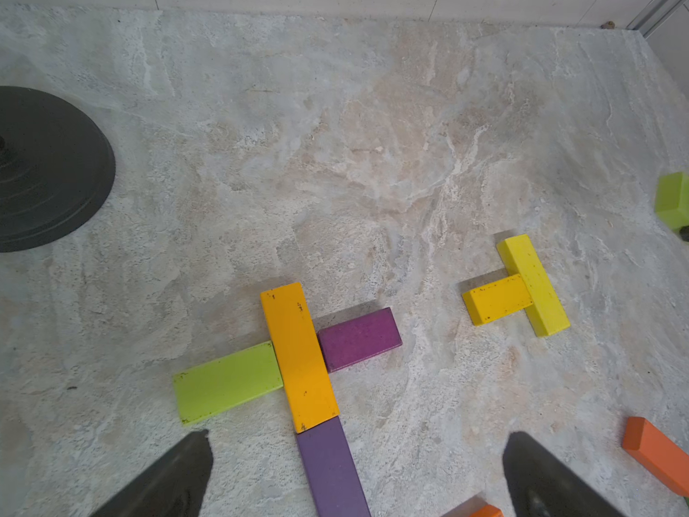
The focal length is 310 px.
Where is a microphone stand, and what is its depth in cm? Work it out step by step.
Position in the image: (21, 168)
Endpoints: (23, 87), (23, 250)
Size in the image = 250 - 87 = 163 px
Actual size ~ 10.8 cm
Depth = focal length * actual size / size in the image = 310 * 10.8 / 163 = 20.5 cm
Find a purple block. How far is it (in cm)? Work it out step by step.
Position in the image: (359, 339)
Endpoints: (322, 352), (397, 326)
Size in the image = sqrt((397 - 322)**2 + (352 - 326)**2) = 79 px
Actual size ~ 5.8 cm
Depth = focal length * actual size / size in the image = 310 * 5.8 / 79 = 22.8 cm
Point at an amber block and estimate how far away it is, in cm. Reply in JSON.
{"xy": [297, 355], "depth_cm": 20.5}
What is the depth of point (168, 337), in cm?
20.1
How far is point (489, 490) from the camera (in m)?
0.22
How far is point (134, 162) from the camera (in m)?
0.23
